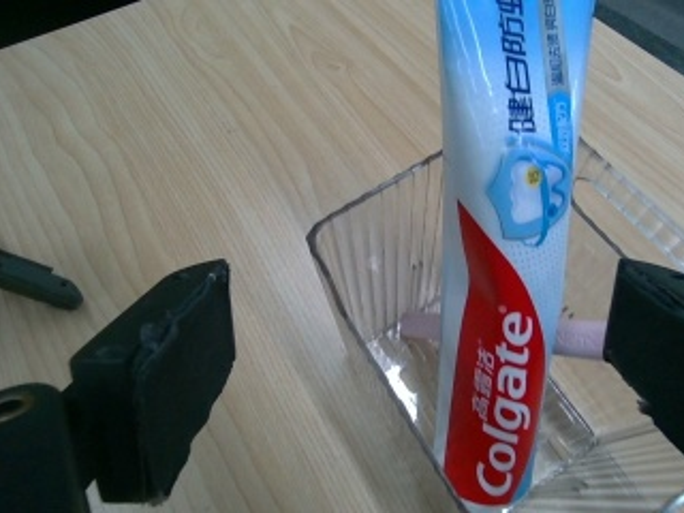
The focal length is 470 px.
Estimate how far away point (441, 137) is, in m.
0.30
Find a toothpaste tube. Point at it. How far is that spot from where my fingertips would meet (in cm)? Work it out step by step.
Where the fingertips would meet: pixel (416, 283), depth ≈ 11.2 cm
Toothpaste tube: pixel (514, 41), depth ≈ 12.4 cm
Ahead = object depth − fingertip depth = 12.4 − 11.2 = 1.2 cm
Right of the fingertips ≈ 2.7 cm
Down from the fingertips ≈ -6.4 cm
Distance = √(ahead² + right² + down²) = √(1.2² + 2.7² + (-6.4)²) = 7.0 cm
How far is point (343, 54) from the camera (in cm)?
34.6
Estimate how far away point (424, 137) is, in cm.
30.3
